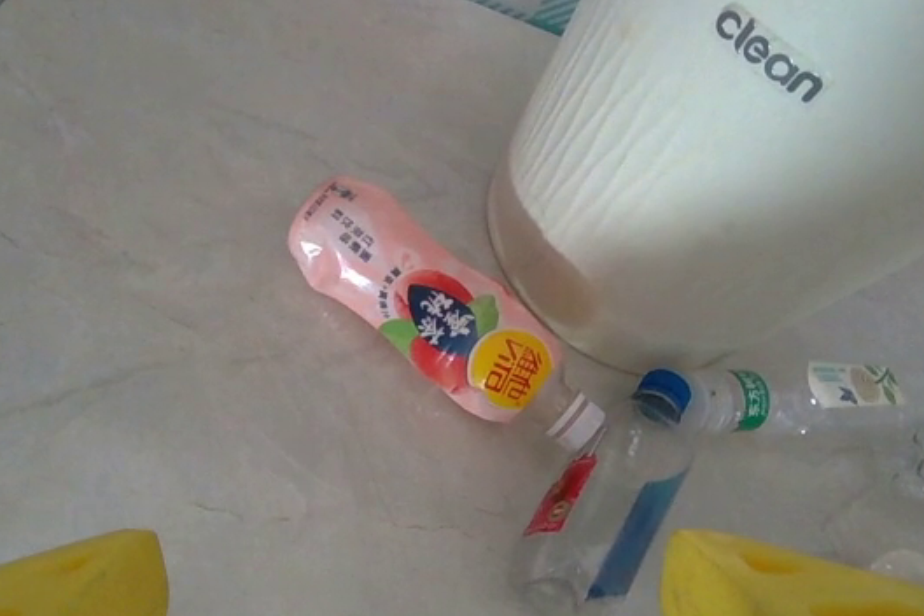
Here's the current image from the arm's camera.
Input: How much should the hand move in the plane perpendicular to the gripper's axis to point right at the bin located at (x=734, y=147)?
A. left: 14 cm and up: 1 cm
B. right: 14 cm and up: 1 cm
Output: B.
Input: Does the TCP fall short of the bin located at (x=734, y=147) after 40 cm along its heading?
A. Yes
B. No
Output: B.
